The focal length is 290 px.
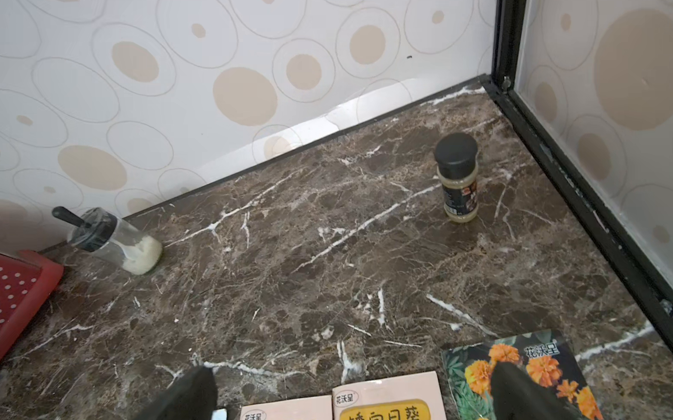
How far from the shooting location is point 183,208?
0.58m

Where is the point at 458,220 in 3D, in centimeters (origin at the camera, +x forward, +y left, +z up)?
(34.5, -14.9, -1.2)

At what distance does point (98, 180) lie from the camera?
1.987 feet

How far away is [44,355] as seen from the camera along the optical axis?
501 mm

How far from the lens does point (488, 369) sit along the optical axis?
0.26 metres

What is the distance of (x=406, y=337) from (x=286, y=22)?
432 millimetres

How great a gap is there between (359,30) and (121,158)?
49.3cm

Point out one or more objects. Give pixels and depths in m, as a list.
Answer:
- black cap (456, 151): 0.277 m

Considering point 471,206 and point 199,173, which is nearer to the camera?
point 471,206

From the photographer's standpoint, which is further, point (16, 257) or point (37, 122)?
point (16, 257)

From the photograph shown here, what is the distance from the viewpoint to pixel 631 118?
28.3cm

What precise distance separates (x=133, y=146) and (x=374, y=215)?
47.5 centimetres

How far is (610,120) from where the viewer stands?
0.31 m

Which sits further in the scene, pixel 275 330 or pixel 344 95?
pixel 344 95

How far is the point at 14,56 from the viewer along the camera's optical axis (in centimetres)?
43.1

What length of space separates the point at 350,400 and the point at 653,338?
27.6 cm

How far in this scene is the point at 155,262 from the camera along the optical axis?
0.51m

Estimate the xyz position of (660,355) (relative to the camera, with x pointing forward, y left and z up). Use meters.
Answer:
(0.224, -0.271, -0.114)
